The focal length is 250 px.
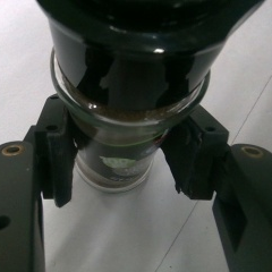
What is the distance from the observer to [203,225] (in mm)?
126

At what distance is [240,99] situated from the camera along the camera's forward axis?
163 mm

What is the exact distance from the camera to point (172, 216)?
0.414ft

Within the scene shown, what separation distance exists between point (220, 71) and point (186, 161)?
12.0 cm

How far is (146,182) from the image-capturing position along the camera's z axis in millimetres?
132

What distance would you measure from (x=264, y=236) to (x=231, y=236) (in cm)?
1.7

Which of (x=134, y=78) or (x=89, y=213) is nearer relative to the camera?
(x=134, y=78)

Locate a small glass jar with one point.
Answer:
[129,95]

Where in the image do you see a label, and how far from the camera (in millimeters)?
[124, 165], 80 millimeters

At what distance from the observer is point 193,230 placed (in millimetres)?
125

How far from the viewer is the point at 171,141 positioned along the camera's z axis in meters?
0.082

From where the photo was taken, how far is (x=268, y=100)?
6.53 inches

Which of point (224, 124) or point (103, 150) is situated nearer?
point (103, 150)

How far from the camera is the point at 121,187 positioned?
114 millimetres

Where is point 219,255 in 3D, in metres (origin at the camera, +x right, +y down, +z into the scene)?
(0.039, 0.056, 0.122)

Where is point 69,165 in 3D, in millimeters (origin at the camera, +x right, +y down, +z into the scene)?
(-18, 8, 63)

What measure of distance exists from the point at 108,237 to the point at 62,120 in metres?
0.075

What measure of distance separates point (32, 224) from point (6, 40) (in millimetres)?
166

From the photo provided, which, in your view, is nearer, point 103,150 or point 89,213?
point 103,150
